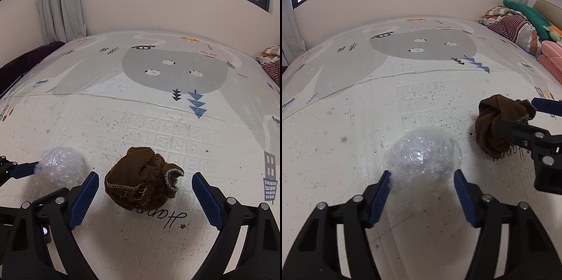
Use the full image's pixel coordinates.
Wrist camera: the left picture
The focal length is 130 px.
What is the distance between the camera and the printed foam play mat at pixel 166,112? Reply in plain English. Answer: The printed foam play mat at pixel 166,112 lies at roughly 23.1 cm from the camera.
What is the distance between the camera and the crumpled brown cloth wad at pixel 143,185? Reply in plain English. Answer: The crumpled brown cloth wad at pixel 143,185 lies at roughly 10.3 cm from the camera.
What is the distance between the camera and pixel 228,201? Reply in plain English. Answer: Pixel 228,201 lies at roughly 6.5 cm from the camera.
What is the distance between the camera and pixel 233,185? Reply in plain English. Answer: Pixel 233,185 lies at roughly 15.5 cm from the camera.
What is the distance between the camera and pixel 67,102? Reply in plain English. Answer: Pixel 67,102 lies at roughly 25.4 cm from the camera.
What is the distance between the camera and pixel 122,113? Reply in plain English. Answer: Pixel 122,113 lies at roughly 23.2 cm from the camera.
